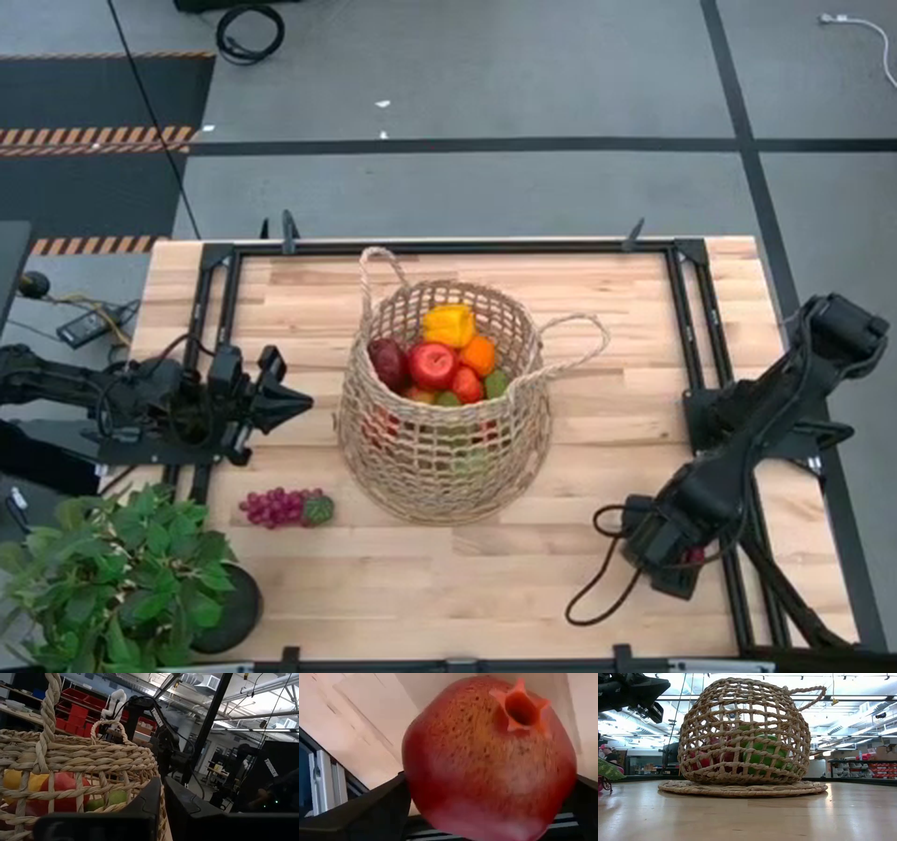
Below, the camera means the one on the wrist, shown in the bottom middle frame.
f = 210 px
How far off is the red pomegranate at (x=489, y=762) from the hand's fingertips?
The gap between the jaw tips and the red pomegranate at (x=489, y=762) is about 39 mm.
